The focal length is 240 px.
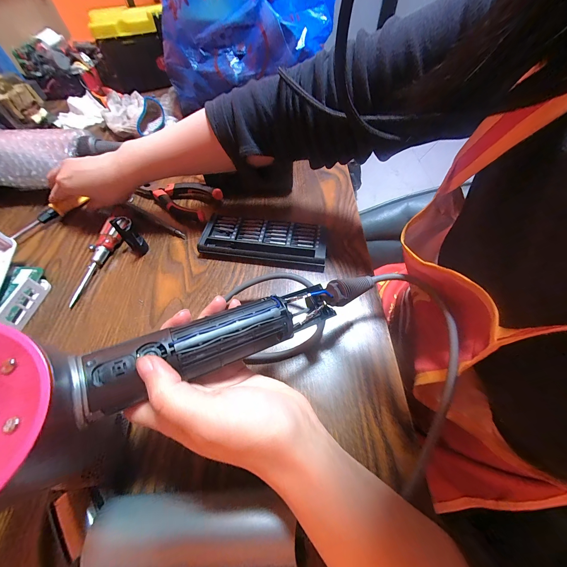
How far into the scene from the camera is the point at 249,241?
30.2 centimetres

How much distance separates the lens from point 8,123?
0.450 m

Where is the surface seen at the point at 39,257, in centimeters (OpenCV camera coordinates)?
(-30.9, -3.3, 31.1)

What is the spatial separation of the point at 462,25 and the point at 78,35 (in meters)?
1.167

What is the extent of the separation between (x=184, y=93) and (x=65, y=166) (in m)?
0.258

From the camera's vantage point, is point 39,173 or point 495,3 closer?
point 495,3

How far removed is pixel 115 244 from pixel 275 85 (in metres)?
0.260

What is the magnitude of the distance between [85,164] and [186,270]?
17.2cm

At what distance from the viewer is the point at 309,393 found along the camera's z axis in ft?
0.710

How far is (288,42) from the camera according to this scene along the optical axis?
0.364m

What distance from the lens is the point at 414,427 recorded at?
0.662ft

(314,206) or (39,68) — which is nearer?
(314,206)

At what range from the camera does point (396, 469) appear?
0.597ft

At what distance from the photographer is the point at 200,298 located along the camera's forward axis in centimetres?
27.4

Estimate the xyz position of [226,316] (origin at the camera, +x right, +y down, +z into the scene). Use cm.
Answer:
(-3.7, 2.1, 15.8)

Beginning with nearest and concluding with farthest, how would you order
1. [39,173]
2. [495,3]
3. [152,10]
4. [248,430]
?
1. [248,430]
2. [495,3]
3. [39,173]
4. [152,10]

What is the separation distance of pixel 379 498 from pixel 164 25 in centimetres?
64.6

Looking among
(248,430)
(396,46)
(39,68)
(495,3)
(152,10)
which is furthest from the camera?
(39,68)

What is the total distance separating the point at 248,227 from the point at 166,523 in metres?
0.276

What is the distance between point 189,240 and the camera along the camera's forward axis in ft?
1.062

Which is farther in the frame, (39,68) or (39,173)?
(39,68)

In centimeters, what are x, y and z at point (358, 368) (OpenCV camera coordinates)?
(7.0, 8.0, 22.8)

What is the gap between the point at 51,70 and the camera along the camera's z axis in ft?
1.802
